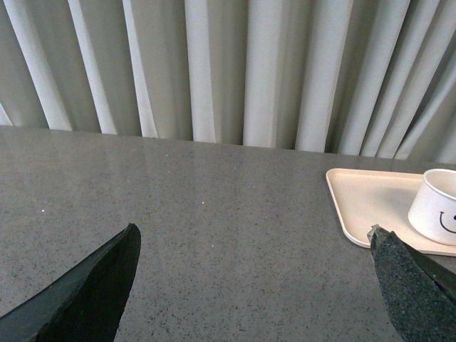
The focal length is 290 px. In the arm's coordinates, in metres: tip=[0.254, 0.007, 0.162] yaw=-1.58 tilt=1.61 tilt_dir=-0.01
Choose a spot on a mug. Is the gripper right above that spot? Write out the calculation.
Mug: at (432, 209)
Where the gripper would land: below the picture
Offset right in the picture: about 0.293 m
Offset up in the picture: about 0.254 m
Picture right, in the arm's axes = (cos(yaw), sin(yaw)) = (cos(-1.58), sin(-1.58)) = (-0.009, -1.000)
Picture up, in the arm's axes = (-sin(yaw), cos(yaw)) = (1.000, -0.009)
Move = offset right * picture right + offset up * picture up = 0.293 * (-0.009, -1.000) + 0.254 * (1.000, -0.009) = (0.251, -0.295) m
New position = tip + move = (0.254, 0.007) + (0.251, -0.295) = (0.505, -0.288) m
Distance to move = sqrt(0.251^2 + (-0.295)^2) = 0.387 m
Lined up (within 0.02 m)? 0.387 >= 0.02, so no
